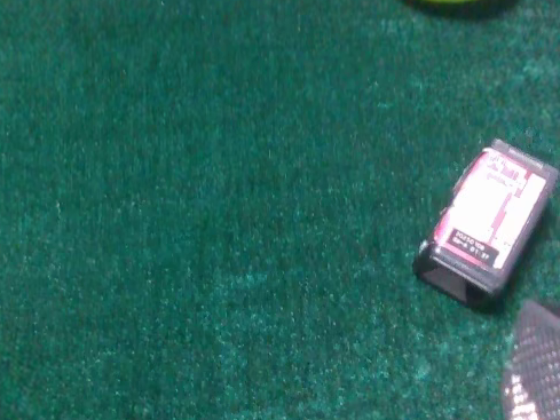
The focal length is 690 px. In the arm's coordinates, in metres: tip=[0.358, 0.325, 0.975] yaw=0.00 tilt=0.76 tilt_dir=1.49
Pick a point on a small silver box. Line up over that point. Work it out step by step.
Small silver box: at (487, 222)
Spot straight below the gripper: (168, 409)
Offset right in the image ~ 0.161 m
Offset up in the image ~ 0.090 m
Image right, in the arm's axes = (cos(yaw), sin(yaw)) = (cos(0.00), sin(0.00)) = (1.000, 0.000)
Image up, in the arm's axes = (-sin(yaw), cos(yaw)) = (0.000, 1.000)
Move = offset right * image right + offset up * image up = 0.161 * (1.000, 0.000) + 0.090 * (0.000, 1.000) = (0.161, 0.090) m
Goal = tip + move = (0.358, 0.325) + (0.161, 0.090) = (0.519, 0.415) m
Distance to move = sqrt(0.161**2 + 0.090**2) = 0.184 m
Lined up before the move (within 0.02 m)? 0.184 >= 0.02, so no
